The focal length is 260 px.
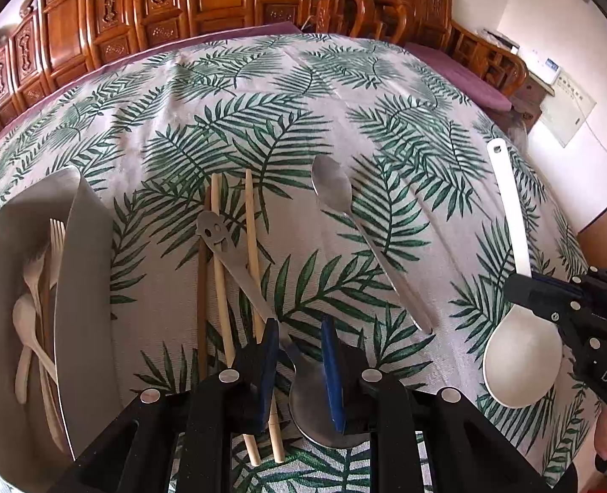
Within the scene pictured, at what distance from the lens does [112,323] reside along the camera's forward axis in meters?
0.127

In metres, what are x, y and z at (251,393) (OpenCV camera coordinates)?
(-0.017, 0.047, 0.074)

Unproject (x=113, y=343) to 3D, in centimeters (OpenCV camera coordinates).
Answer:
(-11.7, 5.8, 12.0)

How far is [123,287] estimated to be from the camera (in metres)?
0.139

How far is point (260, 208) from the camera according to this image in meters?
0.178

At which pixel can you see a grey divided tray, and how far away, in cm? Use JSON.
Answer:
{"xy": [85, 269], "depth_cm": 11.0}

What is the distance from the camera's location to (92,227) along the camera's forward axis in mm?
125

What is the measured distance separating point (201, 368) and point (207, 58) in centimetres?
43.7

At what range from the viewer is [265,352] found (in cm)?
9.5

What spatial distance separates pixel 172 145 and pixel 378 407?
0.804 feet

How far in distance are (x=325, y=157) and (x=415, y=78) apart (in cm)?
32.1

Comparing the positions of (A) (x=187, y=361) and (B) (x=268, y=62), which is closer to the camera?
(A) (x=187, y=361)

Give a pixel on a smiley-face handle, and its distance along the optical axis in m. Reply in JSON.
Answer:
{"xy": [233, 261], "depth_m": 0.153}

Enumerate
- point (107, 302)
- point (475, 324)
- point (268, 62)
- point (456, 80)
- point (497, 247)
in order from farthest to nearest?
1. point (456, 80)
2. point (268, 62)
3. point (497, 247)
4. point (475, 324)
5. point (107, 302)

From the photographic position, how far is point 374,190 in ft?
0.650

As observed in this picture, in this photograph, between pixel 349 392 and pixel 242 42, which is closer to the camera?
pixel 349 392

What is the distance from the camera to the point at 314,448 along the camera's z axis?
108 millimetres

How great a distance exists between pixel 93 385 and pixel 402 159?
28.5 cm

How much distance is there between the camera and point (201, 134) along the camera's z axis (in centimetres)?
21.4

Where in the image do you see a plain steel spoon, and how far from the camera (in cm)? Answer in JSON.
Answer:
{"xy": [368, 244], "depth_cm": 17.2}
